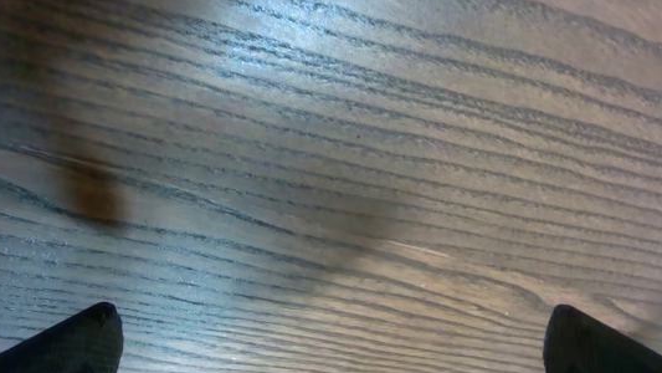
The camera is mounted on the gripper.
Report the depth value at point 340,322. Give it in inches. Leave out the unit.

6.1

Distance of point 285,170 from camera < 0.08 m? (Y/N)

N.

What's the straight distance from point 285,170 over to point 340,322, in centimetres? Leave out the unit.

6.9

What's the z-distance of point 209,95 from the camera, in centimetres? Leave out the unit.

10.6

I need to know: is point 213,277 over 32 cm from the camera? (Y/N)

N.

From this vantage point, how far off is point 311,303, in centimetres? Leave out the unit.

14.8

